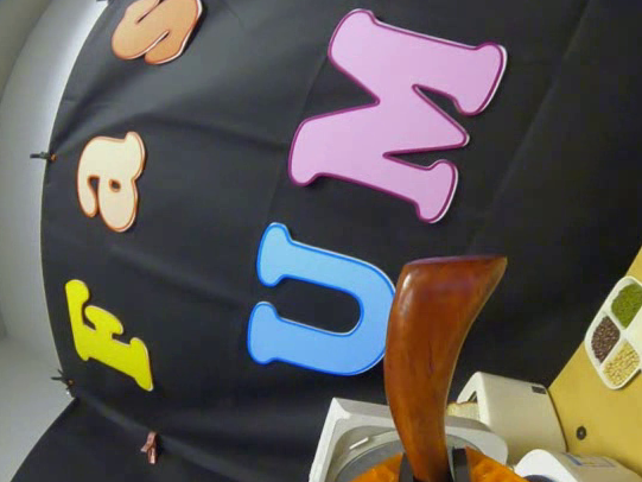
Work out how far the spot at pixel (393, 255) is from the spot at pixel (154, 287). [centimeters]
~57.4 centimeters
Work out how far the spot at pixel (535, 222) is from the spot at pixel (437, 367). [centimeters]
~59.5 centimeters
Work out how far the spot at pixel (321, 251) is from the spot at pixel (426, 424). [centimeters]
~61.6 centimeters
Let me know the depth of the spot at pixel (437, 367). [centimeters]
~9.3 centimeters
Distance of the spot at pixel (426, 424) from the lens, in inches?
~3.8 inches
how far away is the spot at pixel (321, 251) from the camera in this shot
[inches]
~28.0 inches
